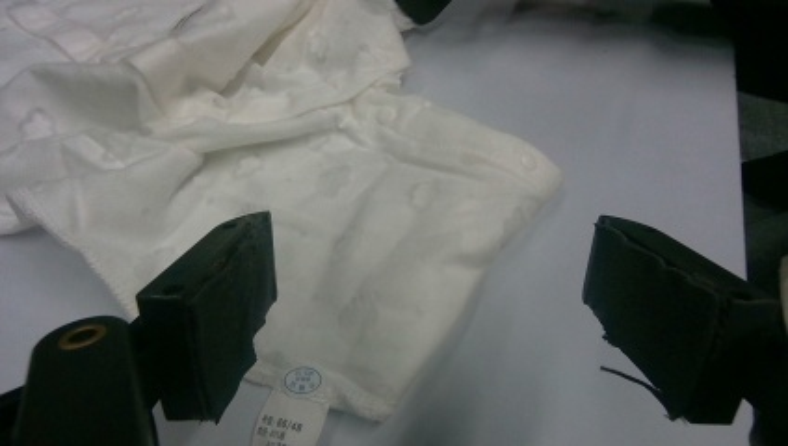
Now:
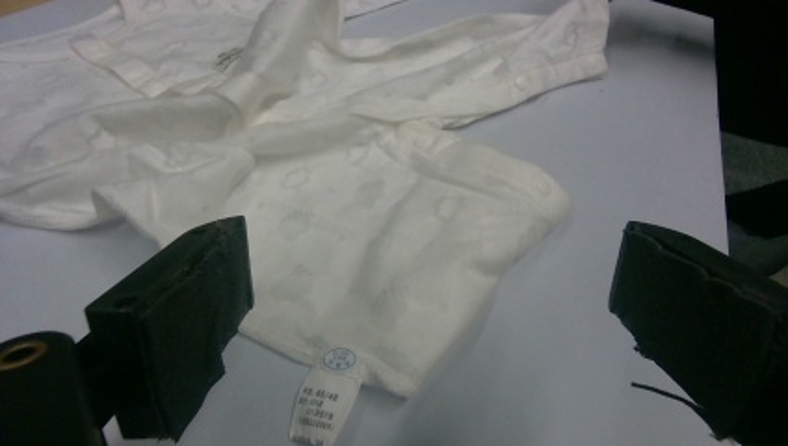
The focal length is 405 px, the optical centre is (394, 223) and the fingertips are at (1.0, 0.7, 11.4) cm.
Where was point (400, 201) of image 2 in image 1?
[369, 189]
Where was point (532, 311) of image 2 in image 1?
[519, 307]
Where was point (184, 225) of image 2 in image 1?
[123, 230]
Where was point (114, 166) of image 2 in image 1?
[45, 160]
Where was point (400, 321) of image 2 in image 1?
[371, 333]
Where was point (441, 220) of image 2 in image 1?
[415, 210]
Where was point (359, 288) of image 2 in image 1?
[325, 295]
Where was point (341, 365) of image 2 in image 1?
[304, 387]
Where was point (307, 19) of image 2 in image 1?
out of view
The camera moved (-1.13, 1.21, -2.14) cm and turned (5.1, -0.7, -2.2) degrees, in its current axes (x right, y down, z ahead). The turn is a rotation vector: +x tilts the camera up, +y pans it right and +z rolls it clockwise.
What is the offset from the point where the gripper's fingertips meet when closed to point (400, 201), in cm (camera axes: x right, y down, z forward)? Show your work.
In image 1: (369, 189)
Lens distortion: small
With the camera's turn undone = (369, 189) rotated by (-5.1, 0.7, 2.2) degrees = (375, 224)
Shift in x = 375 - 400 = -25 px
Pixels from centre = 375 - 394 = -19 px
Depth = (focal length × move right - pixels from centre × move ahead) / shift = (405 × (-1.13) - (-19) × (-2.14)) / (-25) = (-457.65 - 40.66) / (-25) = -498.31 / (-25) = 19.9 cm
Right of the camera = (x - centre x) × depth / focal length = (400 - 394) × 19.9 / 405 = 0.3 cm
Down from the camera = (y - centre y) × depth / focal length = (201 - 223) × 19.9 / 405 = -1.1 cm
From the fingertips = (right, down, depth) - fingertips = (0.3, -1.1, 19.9) - (1.0, 0.7, 11.4) = (-0.7, -1.8, 8.5) cm
Would closing now pinch that exact spot? no
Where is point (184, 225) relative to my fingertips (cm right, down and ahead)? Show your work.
In image 1: (123, 230)
Lens distortion: small
With the camera's turn undone = (123, 230) rotated by (-5.1, 0.7, 2.2) degrees = (128, 256)
Shift in x = 128 - 184 = -56 px
Pixels from centre = 128 - 394 = -266 px
Depth = (focal length × move right - pixels from centre × move ahead) / shift = (405 × (-1.13) - (-266) × (-2.14)) / (-56) = (-457.65 - 569.24) / (-56) = -1026.89 / (-56) = 18.3 cm
Right of the camera = (x - centre x) × depth / focal length = (184 - 394) × 18.3 / 405 = -9.5 cm
Down from the camera = (y - centre y) × depth / focal length = (225 - 223) × 18.3 / 405 = 0.1 cm
From the fingertips = (right, down, depth) - fingertips = (-9.5, 0.1, 18.3) - (1.0, 0.7, 11.4) = (-10.5, -0.6, 6.9) cm
Would closing now pinch that exact spot? no
